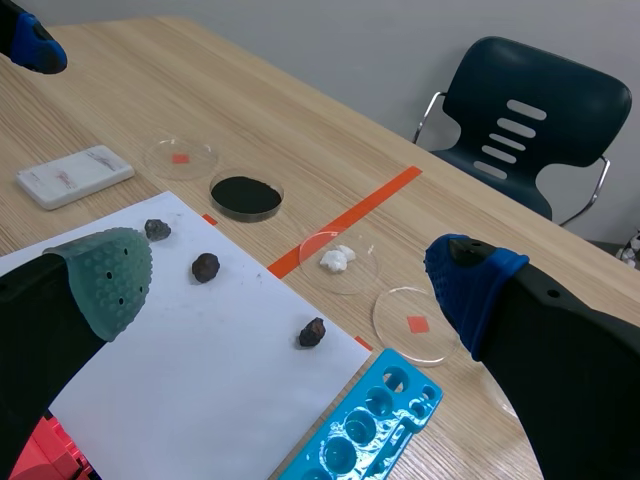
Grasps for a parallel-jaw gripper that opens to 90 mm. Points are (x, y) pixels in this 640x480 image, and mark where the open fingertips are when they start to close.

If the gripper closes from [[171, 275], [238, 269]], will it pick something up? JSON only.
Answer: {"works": true}

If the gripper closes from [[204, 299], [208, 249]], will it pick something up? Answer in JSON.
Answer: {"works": true}

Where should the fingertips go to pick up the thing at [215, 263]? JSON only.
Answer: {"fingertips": [[180, 271], [230, 270]]}

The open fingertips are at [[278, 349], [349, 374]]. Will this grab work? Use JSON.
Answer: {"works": false, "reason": "misses"}

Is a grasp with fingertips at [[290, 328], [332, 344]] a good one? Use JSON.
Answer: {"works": true}

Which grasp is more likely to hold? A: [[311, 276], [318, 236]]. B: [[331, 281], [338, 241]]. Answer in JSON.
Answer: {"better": "B", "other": "slips"}

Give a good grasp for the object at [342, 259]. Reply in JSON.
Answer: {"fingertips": [[319, 250], [355, 270]]}

